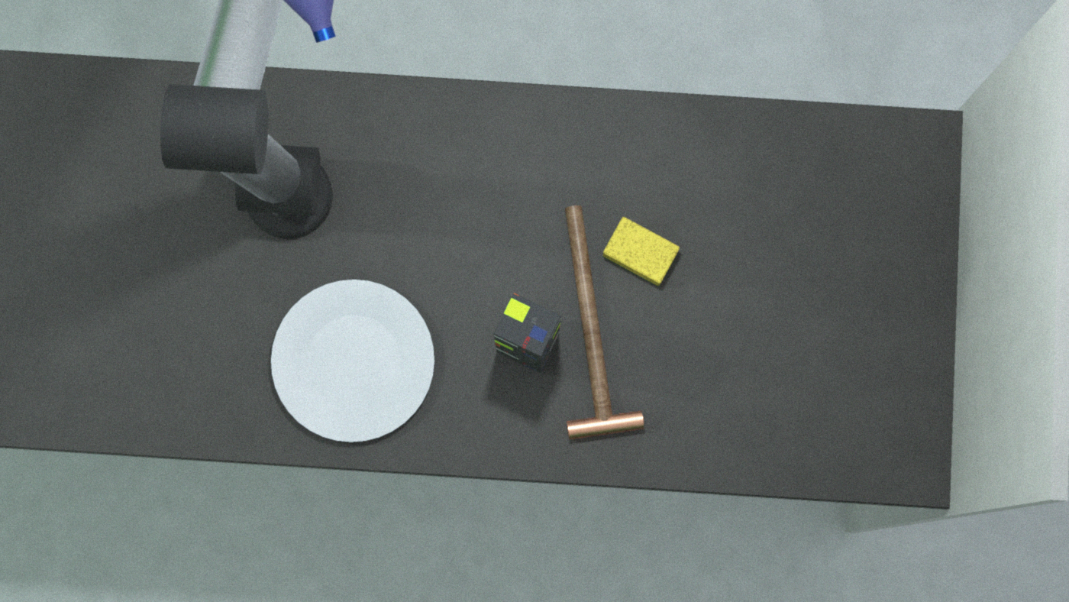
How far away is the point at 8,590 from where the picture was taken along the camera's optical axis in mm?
3717

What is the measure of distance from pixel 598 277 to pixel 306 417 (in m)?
0.478

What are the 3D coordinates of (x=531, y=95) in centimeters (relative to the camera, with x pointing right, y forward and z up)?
(-0.5, 289.3, 31.0)

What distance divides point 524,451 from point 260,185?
1.971 ft

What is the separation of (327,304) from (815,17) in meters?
1.487

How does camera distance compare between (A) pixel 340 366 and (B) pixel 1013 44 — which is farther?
(B) pixel 1013 44

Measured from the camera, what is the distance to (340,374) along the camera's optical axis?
282.7cm

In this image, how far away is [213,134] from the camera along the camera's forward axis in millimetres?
2170

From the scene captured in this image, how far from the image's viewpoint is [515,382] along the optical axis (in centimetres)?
283.0

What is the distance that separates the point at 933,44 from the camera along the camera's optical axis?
3878mm

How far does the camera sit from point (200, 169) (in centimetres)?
220.8

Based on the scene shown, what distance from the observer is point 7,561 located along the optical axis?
3.725m

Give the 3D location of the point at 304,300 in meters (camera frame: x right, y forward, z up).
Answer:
(-0.340, 2.829, 0.001)

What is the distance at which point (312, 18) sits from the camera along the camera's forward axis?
8.913 feet

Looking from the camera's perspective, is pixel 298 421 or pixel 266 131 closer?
pixel 266 131

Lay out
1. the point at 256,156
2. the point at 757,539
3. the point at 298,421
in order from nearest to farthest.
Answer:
1. the point at 256,156
2. the point at 298,421
3. the point at 757,539

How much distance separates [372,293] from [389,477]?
0.983 m

